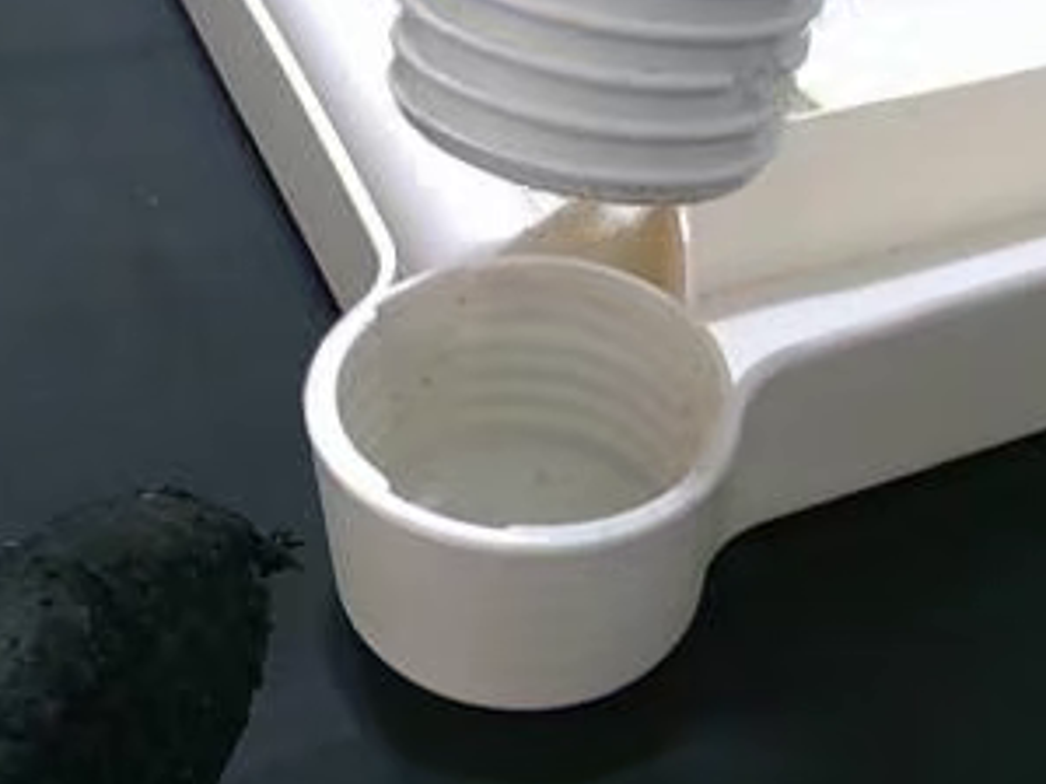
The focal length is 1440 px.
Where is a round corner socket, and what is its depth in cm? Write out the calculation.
Location: (519, 418)
Edge pixels: (492, 259), (576, 702)
Span in pixels = sqrt((576 - 492)**2 + (702 - 259)**2) = 451 px
Physical span ~ 6.0 cm
Depth = focal length * physical span / span in pixels = 1440 * 6.0 / 451 = 19.2 cm
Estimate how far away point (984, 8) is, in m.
0.352
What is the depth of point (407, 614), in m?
0.181
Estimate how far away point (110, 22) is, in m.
0.318
